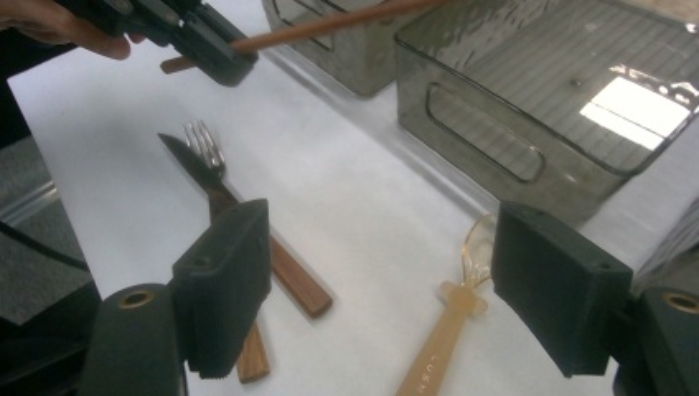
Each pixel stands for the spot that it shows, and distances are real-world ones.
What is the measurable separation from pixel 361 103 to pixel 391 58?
1.68 inches

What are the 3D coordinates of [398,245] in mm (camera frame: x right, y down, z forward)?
(32, 30, 233)

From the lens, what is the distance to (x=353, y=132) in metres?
0.287

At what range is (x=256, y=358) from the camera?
195 mm

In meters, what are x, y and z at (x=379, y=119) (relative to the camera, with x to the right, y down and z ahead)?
(0.025, -0.064, 0.292)

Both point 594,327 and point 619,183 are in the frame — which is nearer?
point 594,327

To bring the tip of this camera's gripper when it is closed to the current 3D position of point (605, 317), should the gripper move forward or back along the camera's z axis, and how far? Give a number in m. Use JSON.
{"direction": "back", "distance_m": 0.044}

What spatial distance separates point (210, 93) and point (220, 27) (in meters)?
0.140

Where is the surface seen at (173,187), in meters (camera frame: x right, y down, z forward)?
(-0.136, -0.008, 0.277)

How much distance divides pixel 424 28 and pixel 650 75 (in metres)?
0.195

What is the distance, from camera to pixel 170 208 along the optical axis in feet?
0.875

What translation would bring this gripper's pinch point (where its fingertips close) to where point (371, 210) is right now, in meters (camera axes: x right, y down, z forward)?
(0.007, 0.002, 0.136)

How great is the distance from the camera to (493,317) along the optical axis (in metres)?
0.203

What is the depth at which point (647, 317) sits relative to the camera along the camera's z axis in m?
0.060

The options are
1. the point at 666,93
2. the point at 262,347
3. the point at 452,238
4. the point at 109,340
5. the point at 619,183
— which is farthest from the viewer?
the point at 666,93

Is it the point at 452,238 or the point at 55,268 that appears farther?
the point at 55,268

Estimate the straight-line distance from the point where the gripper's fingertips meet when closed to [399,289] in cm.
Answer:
11.8

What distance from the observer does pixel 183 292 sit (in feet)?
0.215

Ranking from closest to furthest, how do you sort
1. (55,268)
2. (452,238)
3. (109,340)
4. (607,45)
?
(109,340), (452,238), (607,45), (55,268)

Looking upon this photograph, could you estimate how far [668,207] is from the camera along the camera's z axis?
0.226m

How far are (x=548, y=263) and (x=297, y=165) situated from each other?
218 millimetres

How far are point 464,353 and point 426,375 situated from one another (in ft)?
0.100

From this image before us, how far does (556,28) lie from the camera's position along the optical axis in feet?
1.058

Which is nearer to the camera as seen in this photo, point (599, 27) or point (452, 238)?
point (452, 238)

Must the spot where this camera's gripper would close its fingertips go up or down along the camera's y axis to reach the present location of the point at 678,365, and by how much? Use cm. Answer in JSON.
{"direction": "down", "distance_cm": 1.7}

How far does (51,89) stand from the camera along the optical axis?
0.356m

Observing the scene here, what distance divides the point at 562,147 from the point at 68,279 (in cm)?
120.1
